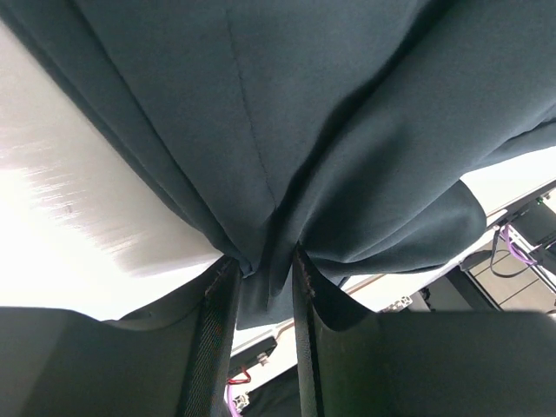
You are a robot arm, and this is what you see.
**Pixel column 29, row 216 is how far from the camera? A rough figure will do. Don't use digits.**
Eight centimetres.

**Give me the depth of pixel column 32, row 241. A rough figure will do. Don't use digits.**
Eight centimetres.

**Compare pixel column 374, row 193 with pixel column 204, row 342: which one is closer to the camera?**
Pixel column 204, row 342.

